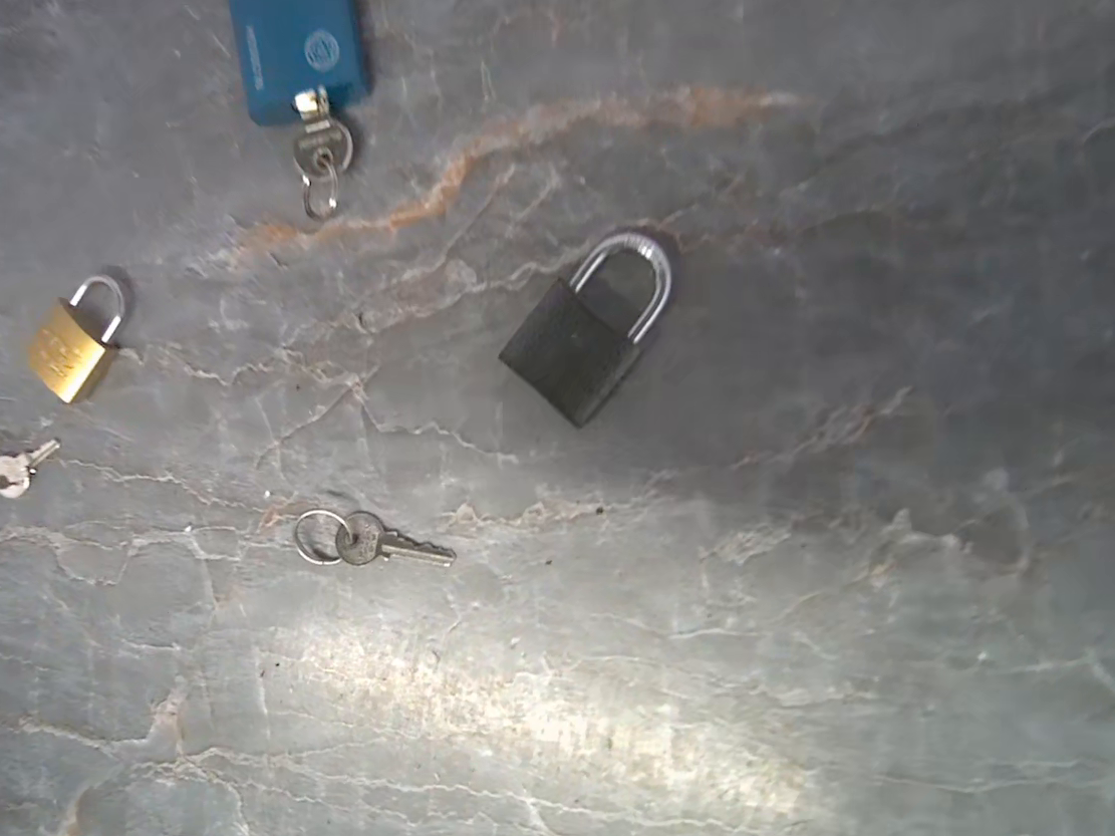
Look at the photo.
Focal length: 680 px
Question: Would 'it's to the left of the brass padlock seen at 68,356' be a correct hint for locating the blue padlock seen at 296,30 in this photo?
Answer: no

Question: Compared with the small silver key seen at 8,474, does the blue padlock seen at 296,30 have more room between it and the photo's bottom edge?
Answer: yes

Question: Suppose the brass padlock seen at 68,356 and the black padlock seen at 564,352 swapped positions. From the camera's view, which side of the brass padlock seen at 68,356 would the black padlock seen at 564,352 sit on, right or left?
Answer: left

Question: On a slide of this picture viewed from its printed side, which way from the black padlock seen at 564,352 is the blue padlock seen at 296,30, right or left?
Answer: left

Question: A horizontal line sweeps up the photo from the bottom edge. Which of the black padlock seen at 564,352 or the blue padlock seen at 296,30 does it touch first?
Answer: the black padlock

